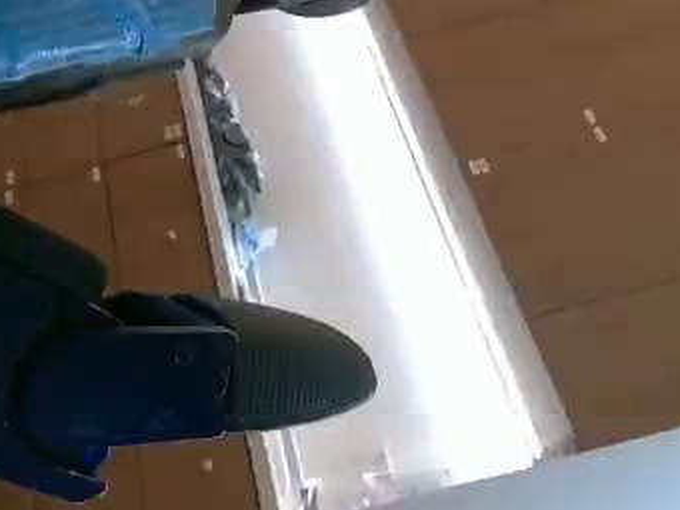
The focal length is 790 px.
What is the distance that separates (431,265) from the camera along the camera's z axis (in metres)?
2.362

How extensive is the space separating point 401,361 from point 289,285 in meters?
0.410

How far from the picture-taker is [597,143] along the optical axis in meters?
2.177

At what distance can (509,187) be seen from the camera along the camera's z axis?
2139 mm

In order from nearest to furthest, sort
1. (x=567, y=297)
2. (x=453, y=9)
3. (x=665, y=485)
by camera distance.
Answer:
(x=665, y=485) → (x=567, y=297) → (x=453, y=9)

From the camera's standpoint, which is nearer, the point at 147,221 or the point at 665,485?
the point at 665,485

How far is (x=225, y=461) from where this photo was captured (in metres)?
1.793

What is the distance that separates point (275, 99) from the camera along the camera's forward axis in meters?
2.769

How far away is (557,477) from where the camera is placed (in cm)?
101.2

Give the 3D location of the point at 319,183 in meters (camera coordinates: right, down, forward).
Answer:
(-0.072, -0.234, 2.554)

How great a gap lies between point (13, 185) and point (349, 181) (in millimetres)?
1043

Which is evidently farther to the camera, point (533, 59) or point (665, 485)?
point (533, 59)

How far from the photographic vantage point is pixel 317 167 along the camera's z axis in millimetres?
2590

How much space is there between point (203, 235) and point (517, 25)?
3.791 feet

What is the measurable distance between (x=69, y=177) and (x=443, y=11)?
1269 mm

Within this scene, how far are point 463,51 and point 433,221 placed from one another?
1.713 feet

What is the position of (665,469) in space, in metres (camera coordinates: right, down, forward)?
(0.387, 0.257, 1.005)

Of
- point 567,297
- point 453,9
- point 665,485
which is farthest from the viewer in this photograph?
point 453,9

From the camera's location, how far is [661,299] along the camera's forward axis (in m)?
1.931

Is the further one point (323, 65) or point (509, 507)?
point (323, 65)

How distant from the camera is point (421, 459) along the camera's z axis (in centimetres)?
207.9

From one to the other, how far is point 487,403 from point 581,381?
33.4 centimetres

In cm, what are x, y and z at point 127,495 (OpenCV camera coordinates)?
(-48.4, 54.6, 175.3)
